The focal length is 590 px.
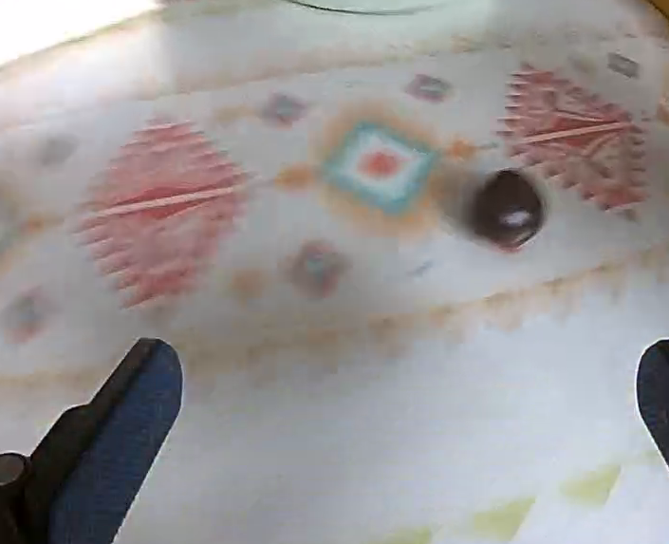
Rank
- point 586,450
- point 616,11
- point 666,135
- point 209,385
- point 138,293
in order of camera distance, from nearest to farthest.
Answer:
point 586,450
point 209,385
point 138,293
point 666,135
point 616,11

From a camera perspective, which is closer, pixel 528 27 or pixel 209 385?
pixel 209 385

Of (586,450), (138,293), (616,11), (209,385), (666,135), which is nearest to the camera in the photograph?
(586,450)

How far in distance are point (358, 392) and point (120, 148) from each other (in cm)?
15.3

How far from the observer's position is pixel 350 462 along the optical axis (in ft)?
0.551

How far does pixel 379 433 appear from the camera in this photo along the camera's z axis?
17.3 centimetres

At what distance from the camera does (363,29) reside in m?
0.293

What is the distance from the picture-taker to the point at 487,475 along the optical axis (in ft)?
0.533

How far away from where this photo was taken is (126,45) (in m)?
0.295

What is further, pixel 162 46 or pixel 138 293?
pixel 162 46

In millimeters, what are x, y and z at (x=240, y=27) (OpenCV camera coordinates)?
(-55, -132, 299)

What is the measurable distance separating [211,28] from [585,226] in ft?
0.729

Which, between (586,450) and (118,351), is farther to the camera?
(118,351)

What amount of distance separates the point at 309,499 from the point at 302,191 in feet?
0.390

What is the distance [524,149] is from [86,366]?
195mm

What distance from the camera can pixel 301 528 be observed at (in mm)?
157

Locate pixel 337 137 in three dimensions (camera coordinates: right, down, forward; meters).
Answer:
(0.001, -0.057, 0.245)

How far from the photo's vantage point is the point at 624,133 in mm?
241

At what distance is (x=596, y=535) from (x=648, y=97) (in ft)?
0.712

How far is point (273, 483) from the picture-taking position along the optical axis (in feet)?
0.541

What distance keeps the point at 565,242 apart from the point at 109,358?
17.0 centimetres

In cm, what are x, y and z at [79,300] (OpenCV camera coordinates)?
(-9.5, 1.3, 20.3)

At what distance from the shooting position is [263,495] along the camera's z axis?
6.41 inches
